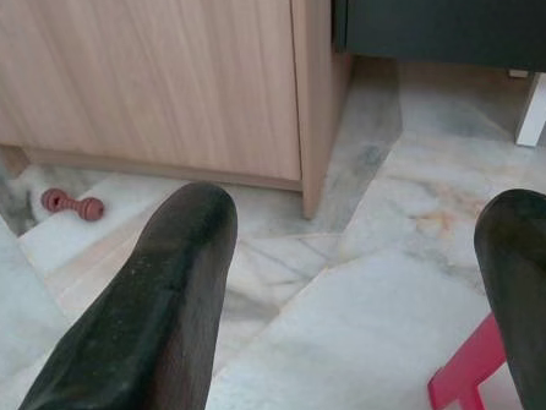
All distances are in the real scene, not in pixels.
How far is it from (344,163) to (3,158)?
60.1 centimetres

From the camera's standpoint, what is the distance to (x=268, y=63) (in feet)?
2.035

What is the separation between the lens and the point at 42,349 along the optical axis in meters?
0.716

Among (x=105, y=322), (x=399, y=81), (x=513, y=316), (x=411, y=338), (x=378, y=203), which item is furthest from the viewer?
(x=399, y=81)

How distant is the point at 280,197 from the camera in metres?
0.866

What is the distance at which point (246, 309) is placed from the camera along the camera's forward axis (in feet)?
2.393

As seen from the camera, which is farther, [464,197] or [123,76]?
[464,197]

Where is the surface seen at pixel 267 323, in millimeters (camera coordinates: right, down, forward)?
(-6, 169, 712)

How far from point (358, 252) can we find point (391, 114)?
353mm

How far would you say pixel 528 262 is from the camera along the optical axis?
79mm

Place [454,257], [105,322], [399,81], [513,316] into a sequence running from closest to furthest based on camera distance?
[105,322] → [513,316] → [454,257] → [399,81]

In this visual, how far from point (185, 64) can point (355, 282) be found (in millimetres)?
391

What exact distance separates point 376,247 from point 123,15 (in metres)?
0.485

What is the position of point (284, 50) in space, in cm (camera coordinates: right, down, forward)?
(1.5, -18.6, 60.0)

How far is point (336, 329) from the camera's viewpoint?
695 millimetres

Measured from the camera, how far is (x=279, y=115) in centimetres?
68.0

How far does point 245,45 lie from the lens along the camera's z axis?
24.03 inches

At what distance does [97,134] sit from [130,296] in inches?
31.11

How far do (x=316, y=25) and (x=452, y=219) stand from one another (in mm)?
394

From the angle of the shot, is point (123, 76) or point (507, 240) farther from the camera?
point (123, 76)

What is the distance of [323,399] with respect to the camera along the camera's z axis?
634mm

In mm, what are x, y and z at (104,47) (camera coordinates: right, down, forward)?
(-218, -206, 668)
